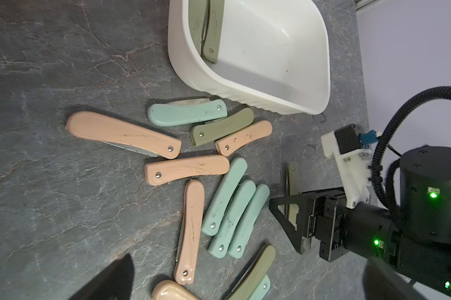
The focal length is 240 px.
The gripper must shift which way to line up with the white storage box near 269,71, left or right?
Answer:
right
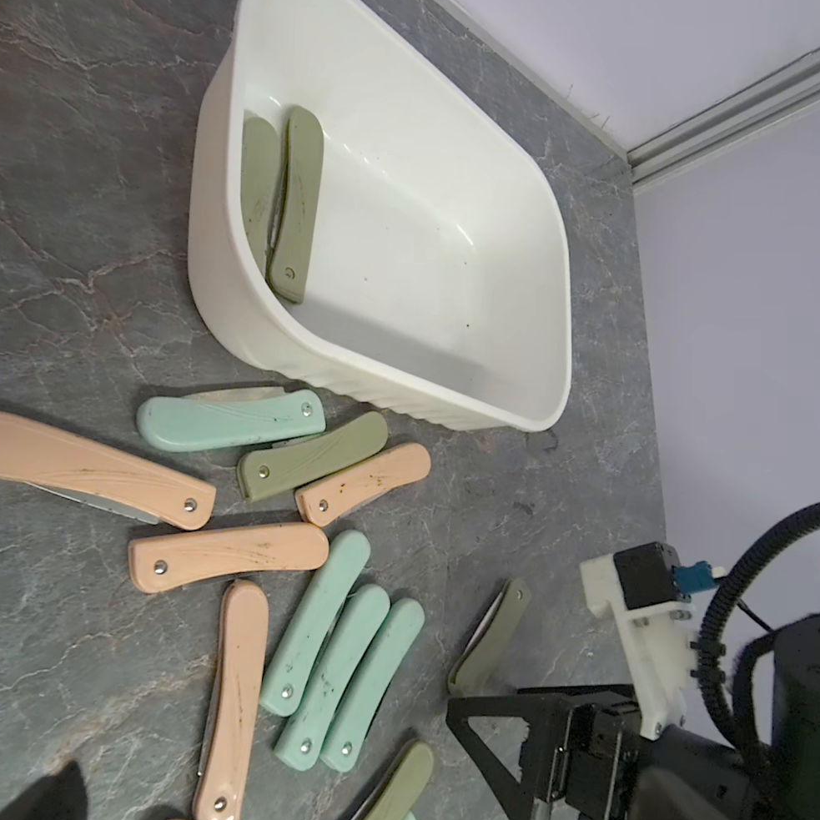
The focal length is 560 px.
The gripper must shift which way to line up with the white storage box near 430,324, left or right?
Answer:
right
